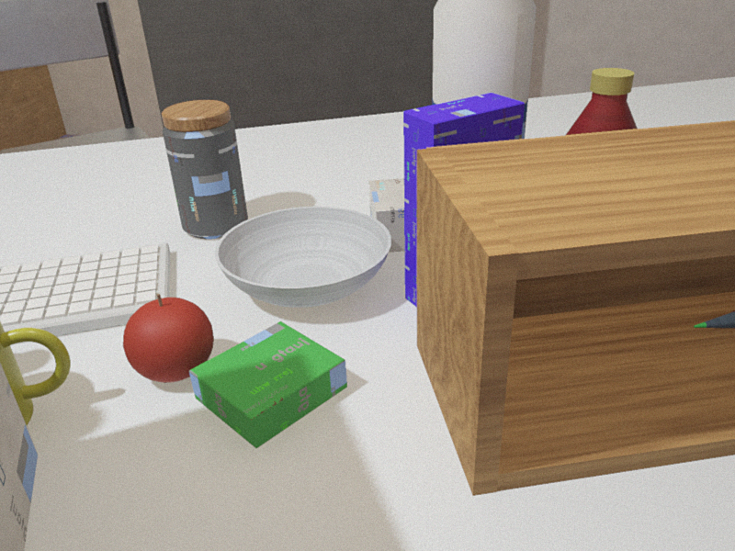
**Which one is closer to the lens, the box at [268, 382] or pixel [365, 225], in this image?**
box at [268, 382]

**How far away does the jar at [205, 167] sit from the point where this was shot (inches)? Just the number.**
26.0

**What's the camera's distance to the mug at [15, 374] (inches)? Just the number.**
17.7

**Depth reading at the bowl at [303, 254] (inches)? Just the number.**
25.7

